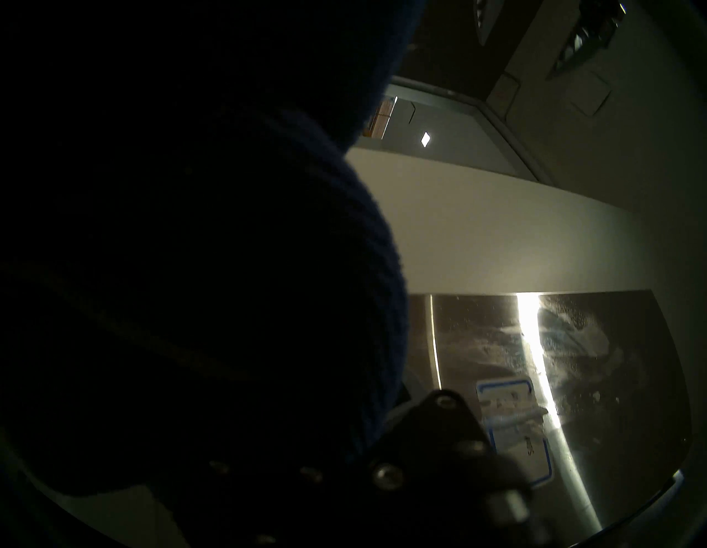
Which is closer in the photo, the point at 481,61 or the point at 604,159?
the point at 604,159

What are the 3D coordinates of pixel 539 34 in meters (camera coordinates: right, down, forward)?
(1.111, -1.379, 1.174)

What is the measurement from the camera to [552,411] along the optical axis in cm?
19.1

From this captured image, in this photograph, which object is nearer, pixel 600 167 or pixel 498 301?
pixel 498 301

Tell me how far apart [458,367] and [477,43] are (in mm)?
1886

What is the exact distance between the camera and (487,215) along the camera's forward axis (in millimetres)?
410

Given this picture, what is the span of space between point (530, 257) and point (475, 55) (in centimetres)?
166.4

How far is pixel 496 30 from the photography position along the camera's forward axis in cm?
122.4

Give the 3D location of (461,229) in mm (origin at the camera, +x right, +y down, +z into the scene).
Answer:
(159, -60, 372)

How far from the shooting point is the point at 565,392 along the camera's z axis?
203 millimetres

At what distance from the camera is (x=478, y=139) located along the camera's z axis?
1956mm

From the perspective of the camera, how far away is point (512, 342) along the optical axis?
221 millimetres

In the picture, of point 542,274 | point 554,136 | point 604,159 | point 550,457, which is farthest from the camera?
point 554,136

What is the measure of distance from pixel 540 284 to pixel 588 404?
7.42 inches

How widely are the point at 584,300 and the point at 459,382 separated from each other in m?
0.220

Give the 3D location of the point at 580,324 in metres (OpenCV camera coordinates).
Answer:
(0.249, 0.057, 0.254)

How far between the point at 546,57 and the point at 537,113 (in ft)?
1.140

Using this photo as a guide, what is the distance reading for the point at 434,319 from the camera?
8.49 inches

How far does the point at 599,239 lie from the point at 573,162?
1.192 meters

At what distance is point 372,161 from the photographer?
1.359ft

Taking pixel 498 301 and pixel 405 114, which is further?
pixel 405 114

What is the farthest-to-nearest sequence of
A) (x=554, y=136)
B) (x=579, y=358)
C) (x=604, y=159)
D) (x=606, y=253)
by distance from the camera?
1. (x=554, y=136)
2. (x=604, y=159)
3. (x=606, y=253)
4. (x=579, y=358)

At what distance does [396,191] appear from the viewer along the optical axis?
384mm
